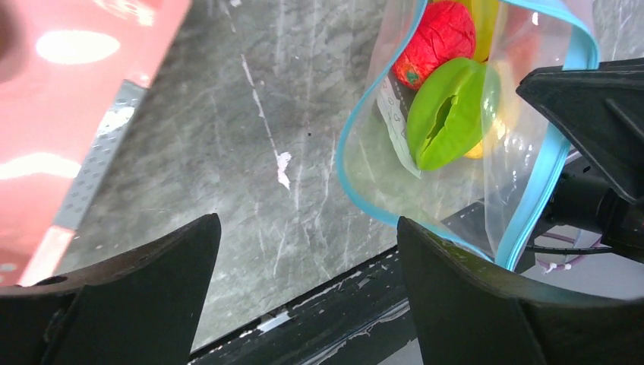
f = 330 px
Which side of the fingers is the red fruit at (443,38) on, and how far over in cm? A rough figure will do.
right 10 centimetres
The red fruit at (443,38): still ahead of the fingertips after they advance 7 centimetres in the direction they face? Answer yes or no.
yes
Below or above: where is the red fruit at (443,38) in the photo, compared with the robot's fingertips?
above
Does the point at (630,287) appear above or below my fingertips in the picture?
below
